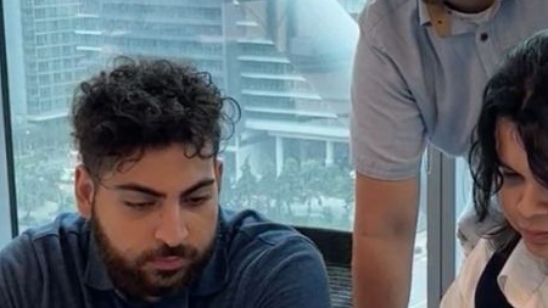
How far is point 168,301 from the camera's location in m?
1.71

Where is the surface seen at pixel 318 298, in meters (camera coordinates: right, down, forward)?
(0.06, 0.21, 1.69)

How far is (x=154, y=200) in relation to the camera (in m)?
1.71

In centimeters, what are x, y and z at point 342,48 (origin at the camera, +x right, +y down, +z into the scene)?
(16, -24, 267)

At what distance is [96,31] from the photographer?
3.10 m

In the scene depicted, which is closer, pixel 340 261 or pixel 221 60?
pixel 340 261

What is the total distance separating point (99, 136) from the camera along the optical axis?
5.66 feet

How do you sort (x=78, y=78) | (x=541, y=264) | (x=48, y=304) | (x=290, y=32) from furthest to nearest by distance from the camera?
(x=78, y=78) → (x=290, y=32) → (x=48, y=304) → (x=541, y=264)

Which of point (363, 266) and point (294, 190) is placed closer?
point (363, 266)

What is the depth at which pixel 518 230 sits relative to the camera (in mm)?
1422

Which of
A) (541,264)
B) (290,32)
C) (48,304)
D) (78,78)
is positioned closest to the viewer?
(541,264)

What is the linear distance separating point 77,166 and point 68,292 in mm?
195

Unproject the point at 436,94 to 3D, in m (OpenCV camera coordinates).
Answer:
(0.27, -0.10, 1.93)

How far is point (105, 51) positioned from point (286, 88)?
23.2 inches

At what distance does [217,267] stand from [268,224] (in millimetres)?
118

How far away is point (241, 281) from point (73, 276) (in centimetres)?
26

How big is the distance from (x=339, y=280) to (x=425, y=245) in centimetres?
71

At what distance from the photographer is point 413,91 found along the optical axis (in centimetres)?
193

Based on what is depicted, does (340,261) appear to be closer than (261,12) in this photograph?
Yes

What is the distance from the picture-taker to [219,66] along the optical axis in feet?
9.37

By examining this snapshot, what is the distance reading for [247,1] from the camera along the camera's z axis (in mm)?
2779

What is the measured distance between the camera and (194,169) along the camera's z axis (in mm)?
1703

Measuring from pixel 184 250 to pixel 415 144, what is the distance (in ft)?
1.53
